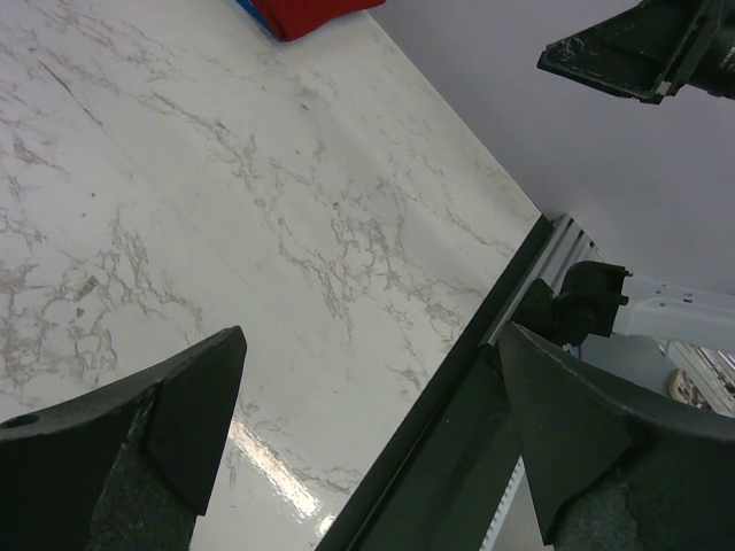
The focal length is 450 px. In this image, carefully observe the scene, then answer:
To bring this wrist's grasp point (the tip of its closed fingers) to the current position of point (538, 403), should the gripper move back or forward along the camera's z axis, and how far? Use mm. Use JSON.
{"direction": "back", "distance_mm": 35}

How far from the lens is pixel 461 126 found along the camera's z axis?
771 millimetres

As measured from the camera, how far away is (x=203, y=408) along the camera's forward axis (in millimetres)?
114

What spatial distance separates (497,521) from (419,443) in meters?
0.125

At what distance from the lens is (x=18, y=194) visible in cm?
37.9

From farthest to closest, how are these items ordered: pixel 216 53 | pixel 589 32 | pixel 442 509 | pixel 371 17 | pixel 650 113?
1. pixel 371 17
2. pixel 650 113
3. pixel 216 53
4. pixel 442 509
5. pixel 589 32

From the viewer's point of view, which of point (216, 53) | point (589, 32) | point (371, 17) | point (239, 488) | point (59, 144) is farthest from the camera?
point (371, 17)

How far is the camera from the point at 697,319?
1.590ft

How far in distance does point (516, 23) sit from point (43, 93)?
654 mm

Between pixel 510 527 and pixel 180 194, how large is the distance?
50.8cm

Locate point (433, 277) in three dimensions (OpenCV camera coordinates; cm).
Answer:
(7.9, -0.1, 59.6)

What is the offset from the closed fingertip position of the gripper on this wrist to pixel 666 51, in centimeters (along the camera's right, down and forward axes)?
(20.3, -17.4, 15.7)

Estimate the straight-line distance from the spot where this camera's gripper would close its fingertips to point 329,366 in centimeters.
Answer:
32.8

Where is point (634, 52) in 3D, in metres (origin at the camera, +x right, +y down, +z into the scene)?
(0.183, -0.158, 0.312)

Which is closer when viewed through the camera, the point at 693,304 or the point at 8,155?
the point at 8,155

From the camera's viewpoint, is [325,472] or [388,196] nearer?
[325,472]

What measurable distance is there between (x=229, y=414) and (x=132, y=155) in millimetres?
404

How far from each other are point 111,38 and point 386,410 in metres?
0.502

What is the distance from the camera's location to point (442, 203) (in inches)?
26.10

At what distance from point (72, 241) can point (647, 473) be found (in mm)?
443

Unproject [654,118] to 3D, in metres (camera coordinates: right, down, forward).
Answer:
(0.428, -0.243, 0.681)

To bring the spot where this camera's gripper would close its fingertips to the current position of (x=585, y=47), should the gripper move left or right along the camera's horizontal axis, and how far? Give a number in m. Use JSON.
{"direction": "right", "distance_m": 0.155}

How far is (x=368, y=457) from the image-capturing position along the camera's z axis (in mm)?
449

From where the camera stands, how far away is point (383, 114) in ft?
2.214

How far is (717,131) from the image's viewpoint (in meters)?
0.647

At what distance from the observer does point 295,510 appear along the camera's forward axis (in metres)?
0.395

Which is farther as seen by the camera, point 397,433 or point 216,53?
point 216,53
